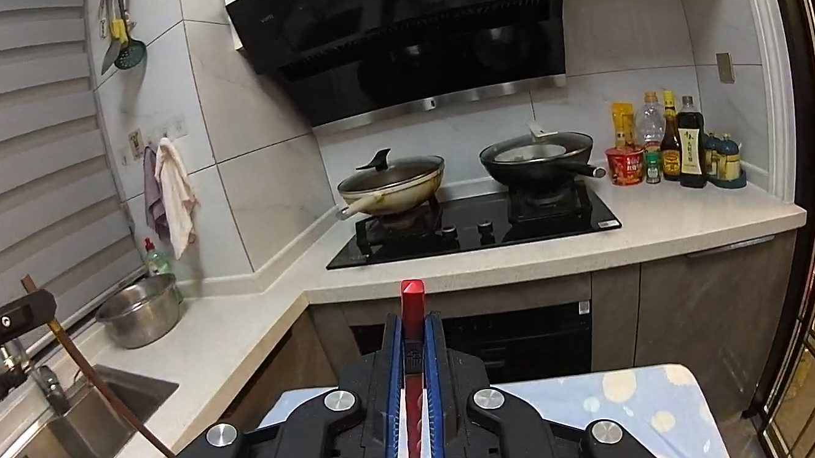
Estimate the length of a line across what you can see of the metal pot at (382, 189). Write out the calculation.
Physical size ≈ 30.5 cm
Opposite edges: (337, 186), (441, 176)
Size in pixels = sqrt((441 - 337)^2 + (186 - 176)^2) = 104 px
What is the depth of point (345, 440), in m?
0.067
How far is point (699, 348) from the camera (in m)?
0.767
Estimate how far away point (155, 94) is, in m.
0.809
